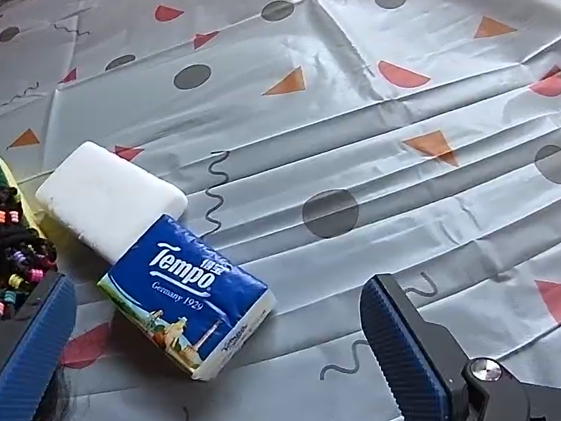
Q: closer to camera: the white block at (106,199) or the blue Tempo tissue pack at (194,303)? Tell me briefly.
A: Going with the blue Tempo tissue pack.
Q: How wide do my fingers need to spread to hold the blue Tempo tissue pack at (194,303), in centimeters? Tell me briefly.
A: Probably around 5.1 cm.
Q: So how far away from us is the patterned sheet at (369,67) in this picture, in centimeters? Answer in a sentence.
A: Its depth is about 29.2 cm.
